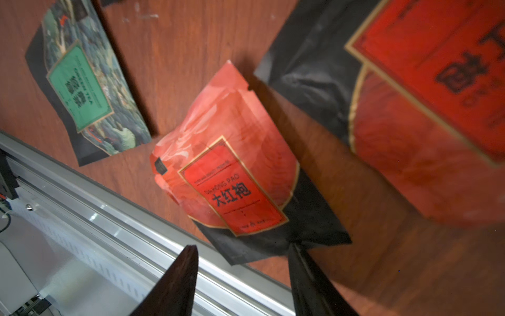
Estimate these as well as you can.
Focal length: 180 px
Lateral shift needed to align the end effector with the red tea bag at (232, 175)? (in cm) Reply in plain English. That's 0.6 cm left.
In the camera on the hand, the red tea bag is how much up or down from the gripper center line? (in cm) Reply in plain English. About 4.3 cm up.
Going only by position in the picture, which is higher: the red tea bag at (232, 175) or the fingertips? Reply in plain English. In the picture, the red tea bag at (232, 175) appears higher than the fingertips.
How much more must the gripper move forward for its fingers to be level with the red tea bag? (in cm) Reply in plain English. Still 0.7 cm.
